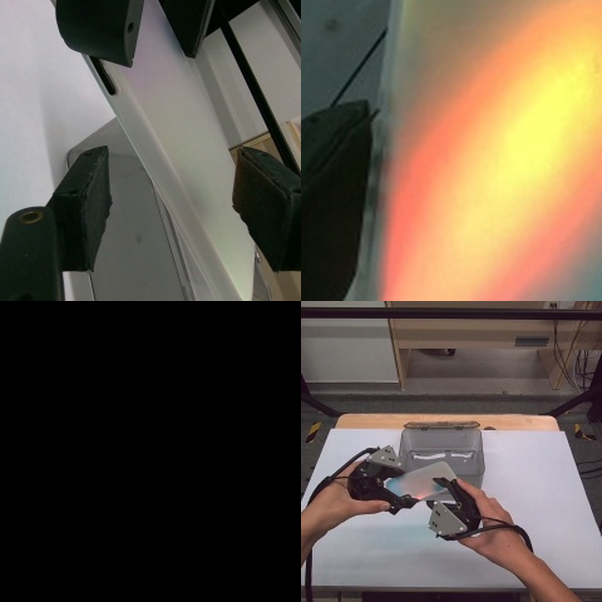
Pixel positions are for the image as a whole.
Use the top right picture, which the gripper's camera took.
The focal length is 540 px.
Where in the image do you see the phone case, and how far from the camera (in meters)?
(575, 127), 0.085 meters

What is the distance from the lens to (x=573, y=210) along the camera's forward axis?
0.08 metres

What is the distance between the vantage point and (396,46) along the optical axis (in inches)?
3.85

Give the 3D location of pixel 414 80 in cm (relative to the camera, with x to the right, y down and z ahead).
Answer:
(-0.6, -1.2, 9.4)

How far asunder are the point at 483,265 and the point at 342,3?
27.8 cm

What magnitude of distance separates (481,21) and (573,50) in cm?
1.8

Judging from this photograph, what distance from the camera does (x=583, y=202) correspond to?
8.0 cm

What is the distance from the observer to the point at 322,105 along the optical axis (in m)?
0.31

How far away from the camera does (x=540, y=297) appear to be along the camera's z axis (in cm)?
7.6

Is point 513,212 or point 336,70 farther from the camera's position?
point 336,70

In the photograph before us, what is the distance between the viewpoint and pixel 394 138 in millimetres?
90

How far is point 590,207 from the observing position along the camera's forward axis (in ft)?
0.26

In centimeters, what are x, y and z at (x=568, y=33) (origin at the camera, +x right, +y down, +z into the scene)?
(2.1, -2.1, 9.3)

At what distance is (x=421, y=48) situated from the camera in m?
0.10

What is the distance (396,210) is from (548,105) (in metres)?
0.03

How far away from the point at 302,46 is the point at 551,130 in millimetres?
262

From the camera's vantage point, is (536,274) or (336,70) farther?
(336,70)
